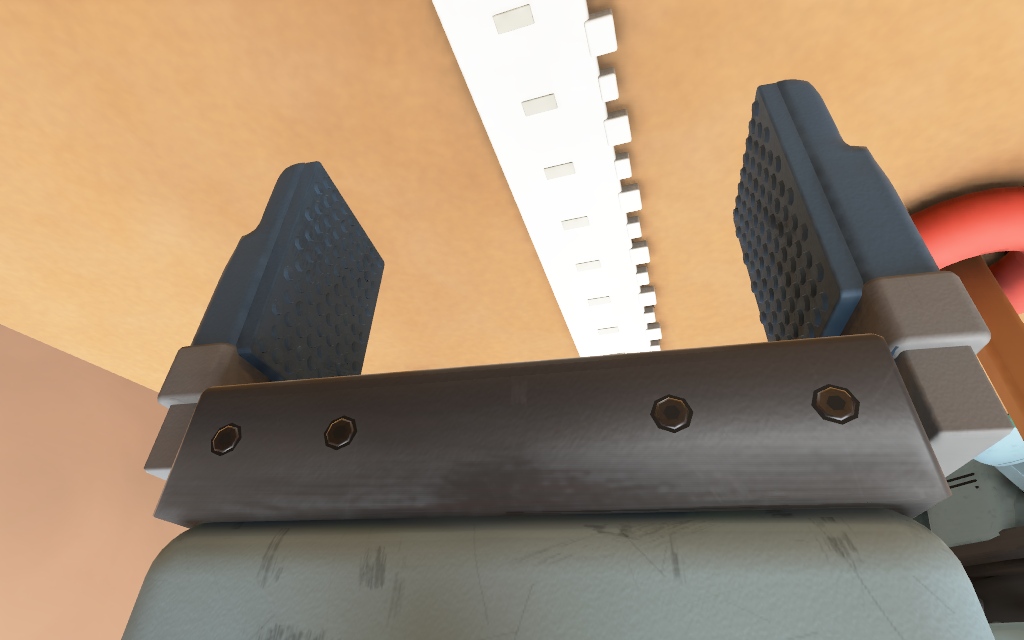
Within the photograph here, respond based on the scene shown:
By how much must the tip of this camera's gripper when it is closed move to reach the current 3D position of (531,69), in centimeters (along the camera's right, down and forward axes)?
(0.1, -5.3, 4.8)

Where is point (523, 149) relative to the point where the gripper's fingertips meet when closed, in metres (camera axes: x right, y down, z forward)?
(-0.001, -0.035, 0.075)

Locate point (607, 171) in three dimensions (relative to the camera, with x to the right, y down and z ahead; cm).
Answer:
(3.9, -6.0, 21.0)

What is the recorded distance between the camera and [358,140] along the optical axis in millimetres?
206

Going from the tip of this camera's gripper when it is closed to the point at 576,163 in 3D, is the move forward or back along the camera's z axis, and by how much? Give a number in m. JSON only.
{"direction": "forward", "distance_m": 0.080}

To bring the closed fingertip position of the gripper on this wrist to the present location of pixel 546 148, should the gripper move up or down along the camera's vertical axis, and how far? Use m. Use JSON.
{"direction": "up", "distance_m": 0.035}

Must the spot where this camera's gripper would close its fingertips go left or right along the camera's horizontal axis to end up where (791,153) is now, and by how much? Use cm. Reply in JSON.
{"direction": "right", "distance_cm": 4.3}

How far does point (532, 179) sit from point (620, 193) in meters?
0.038

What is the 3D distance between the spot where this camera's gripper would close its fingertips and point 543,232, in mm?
114

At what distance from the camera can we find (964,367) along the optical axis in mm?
65

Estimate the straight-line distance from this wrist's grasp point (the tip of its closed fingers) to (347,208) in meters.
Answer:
0.047

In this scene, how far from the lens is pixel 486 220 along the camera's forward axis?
241 millimetres

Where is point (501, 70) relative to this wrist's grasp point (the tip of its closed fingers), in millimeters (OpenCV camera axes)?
(-9, -53, 49)

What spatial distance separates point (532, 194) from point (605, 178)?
0.031 meters

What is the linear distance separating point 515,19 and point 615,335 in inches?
7.54

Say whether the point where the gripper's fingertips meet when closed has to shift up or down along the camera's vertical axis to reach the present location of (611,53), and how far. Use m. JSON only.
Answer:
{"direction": "up", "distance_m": 0.058}

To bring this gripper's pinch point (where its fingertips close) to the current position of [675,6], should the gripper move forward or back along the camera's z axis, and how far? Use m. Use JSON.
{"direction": "forward", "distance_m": 0.034}

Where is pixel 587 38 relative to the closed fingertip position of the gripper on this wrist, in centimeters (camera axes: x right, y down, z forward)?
(1.8, -5.8, 3.9)

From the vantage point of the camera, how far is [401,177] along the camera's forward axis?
22.1 cm

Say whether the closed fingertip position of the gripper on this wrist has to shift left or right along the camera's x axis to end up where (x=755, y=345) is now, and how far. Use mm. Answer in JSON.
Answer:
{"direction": "right", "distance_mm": 25}
